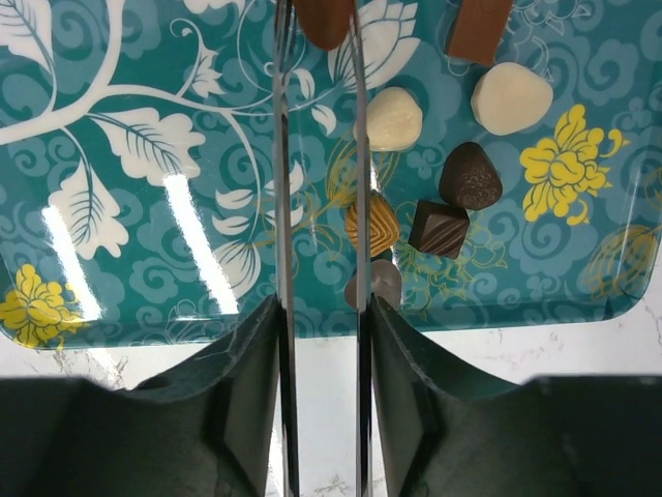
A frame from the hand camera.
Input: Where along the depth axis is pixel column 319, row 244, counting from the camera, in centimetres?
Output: 23.0 centimetres
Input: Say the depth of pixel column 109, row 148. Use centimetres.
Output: 21.0 centimetres
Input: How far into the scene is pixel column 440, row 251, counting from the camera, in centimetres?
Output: 21.4 centimetres
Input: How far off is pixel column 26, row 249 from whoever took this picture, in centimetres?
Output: 23.0 centimetres
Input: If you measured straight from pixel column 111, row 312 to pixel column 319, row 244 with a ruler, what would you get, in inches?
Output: 5.3 inches
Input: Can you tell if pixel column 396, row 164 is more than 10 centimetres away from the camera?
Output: Yes
